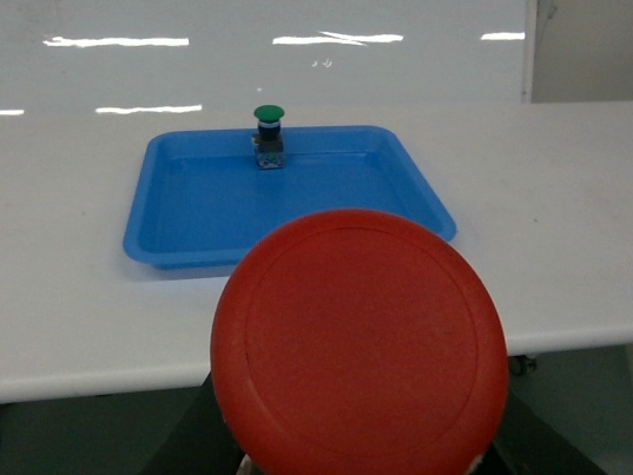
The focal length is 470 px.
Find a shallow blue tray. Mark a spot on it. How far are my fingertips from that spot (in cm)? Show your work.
Where the fingertips would meet: pixel (334, 314), depth ≈ 10.0 cm
Shallow blue tray: pixel (205, 205), depth ≈ 54.0 cm
Ahead = object depth - fingertip depth = 54.0 - 10.0 = 44.0 cm
Right of the fingertips ≈ -10.8 cm
Down from the fingertips ≈ -2.5 cm
Distance = √(ahead² + right² + down²) = √(44.0² + (-10.8)² + (-2.5)²) = 45.4 cm
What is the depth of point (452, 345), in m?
0.060
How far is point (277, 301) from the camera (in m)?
0.062
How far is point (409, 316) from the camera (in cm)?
6.1
